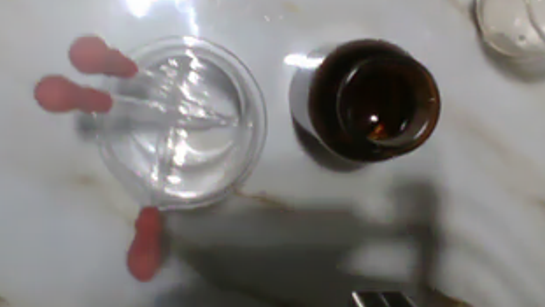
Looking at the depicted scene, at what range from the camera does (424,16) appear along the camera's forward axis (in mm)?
426

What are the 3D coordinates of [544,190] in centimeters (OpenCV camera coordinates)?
(15.0, 2.0, 44.4)

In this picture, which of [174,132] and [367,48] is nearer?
[367,48]

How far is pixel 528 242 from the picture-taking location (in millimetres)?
447

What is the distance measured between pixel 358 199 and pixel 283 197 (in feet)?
0.136

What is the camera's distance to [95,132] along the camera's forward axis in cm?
41.1

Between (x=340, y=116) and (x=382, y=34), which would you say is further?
(x=382, y=34)

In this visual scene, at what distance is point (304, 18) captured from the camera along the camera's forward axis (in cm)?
41.8

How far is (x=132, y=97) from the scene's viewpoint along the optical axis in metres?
0.411

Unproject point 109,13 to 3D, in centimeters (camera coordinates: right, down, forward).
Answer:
(-8.4, -7.2, 40.6)

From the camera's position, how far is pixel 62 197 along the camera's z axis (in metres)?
0.414

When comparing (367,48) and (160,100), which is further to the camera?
(160,100)

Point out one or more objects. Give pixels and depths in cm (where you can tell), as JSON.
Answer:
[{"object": "amber bottle", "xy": [374, 99], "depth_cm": 32.8}, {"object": "dropper", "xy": [116, 97]}, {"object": "clear glass", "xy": [186, 142]}]

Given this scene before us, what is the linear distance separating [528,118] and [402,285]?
4.51 inches

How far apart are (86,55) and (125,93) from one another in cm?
12.2

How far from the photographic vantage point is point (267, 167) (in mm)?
425

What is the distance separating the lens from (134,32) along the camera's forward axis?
409 mm

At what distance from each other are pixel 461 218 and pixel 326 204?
76 millimetres
